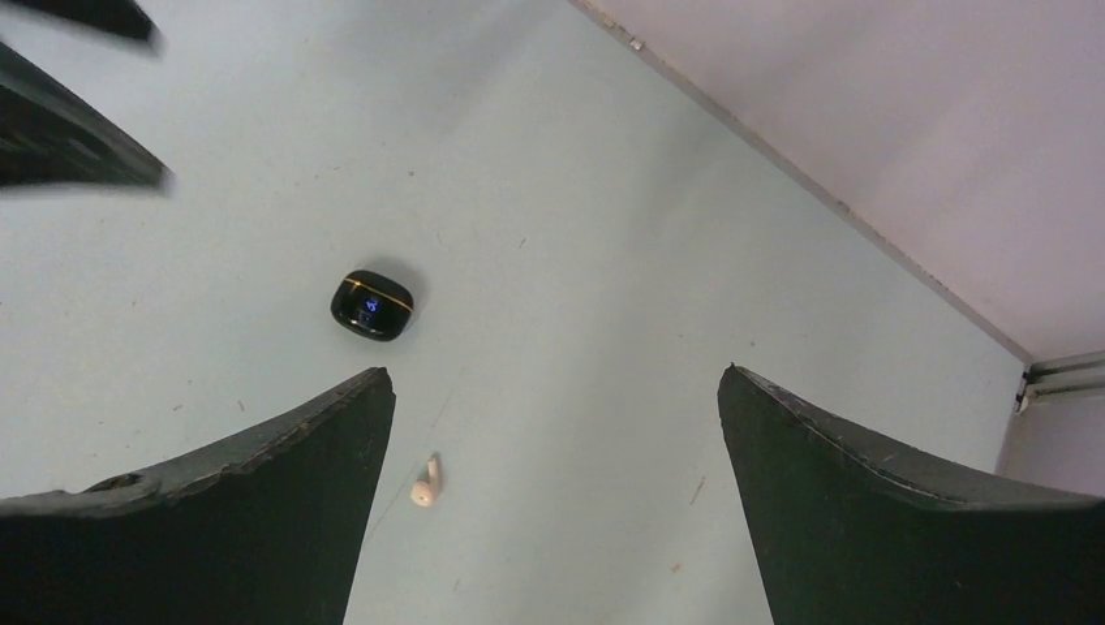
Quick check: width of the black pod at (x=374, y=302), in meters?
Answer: 0.05 meters
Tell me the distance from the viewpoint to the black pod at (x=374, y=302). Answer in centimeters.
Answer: 39 centimeters
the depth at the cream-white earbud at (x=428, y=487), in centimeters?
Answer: 38 centimeters
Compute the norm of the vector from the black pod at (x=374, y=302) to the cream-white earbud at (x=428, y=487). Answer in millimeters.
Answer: 132 millimeters
